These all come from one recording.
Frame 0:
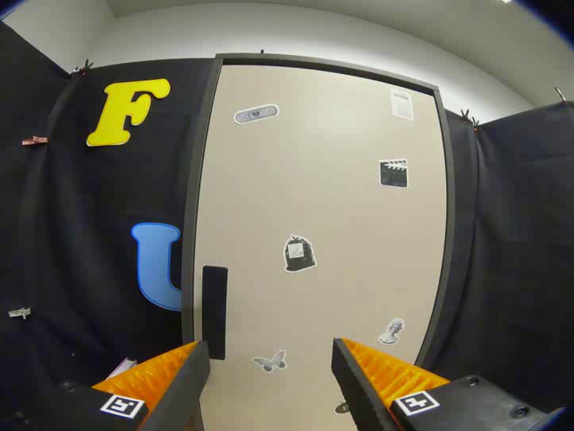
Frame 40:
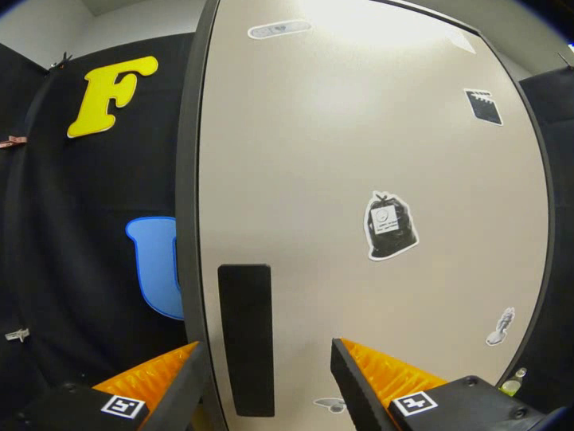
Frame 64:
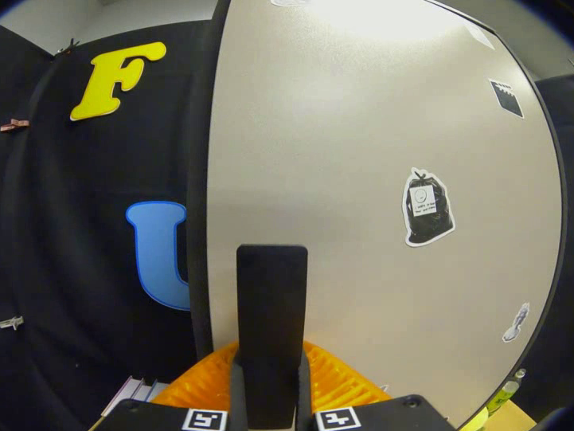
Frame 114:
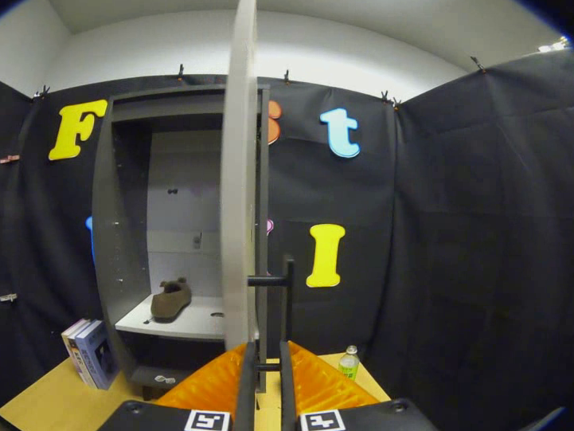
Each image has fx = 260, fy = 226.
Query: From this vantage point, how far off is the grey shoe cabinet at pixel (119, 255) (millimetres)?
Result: 536
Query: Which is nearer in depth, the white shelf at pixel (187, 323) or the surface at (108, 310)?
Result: surface at (108, 310)
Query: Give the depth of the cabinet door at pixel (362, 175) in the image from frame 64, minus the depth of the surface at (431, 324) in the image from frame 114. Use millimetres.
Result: -662
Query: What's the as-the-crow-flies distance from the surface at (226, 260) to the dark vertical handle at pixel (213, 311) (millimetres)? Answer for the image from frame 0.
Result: 84
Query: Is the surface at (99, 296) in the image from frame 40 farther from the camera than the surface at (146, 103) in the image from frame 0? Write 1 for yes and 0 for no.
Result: 0
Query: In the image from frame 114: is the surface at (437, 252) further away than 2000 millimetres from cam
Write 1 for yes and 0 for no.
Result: 0
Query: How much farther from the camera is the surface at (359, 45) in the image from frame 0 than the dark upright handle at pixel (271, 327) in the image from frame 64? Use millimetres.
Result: 817
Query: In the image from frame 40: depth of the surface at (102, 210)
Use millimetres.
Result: 522
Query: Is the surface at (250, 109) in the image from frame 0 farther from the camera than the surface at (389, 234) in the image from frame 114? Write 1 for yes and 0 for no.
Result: 0
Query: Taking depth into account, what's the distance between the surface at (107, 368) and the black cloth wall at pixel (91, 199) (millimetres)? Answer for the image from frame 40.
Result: 541
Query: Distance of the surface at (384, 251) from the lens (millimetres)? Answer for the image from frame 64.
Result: 153
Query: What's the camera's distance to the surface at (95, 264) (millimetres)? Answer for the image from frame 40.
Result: 505
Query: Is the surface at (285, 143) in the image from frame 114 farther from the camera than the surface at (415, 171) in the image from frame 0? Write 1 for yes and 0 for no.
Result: 1
